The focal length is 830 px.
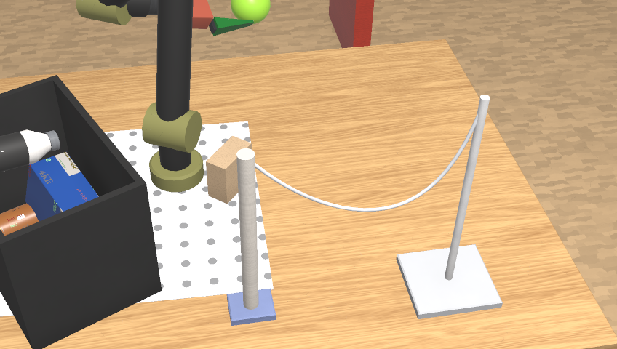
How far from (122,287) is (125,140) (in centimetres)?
39.4

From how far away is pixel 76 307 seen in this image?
45.88 inches

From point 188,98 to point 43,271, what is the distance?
0.391 m

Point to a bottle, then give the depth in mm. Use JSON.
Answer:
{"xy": [25, 147], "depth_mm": 1219}

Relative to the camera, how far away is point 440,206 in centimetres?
140.7

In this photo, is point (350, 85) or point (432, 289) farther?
point (350, 85)

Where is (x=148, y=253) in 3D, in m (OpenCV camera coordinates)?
(-0.229, 0.113, 1.190)

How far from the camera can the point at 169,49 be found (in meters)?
1.285

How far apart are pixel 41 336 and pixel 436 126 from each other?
0.805 metres

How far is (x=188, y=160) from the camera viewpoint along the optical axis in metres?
1.410

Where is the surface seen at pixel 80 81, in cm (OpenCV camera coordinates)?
(-45.2, -18.4, 165.0)

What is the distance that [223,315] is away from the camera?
1225mm

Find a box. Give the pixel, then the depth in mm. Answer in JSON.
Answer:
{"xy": [225, 170], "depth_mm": 1348}

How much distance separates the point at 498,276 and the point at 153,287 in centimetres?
52.9

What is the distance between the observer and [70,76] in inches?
65.44

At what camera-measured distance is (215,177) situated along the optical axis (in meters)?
1.371

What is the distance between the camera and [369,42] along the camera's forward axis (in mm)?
2889

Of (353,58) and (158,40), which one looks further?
(353,58)

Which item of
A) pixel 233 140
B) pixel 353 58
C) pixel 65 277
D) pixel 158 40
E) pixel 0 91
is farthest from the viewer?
pixel 353 58
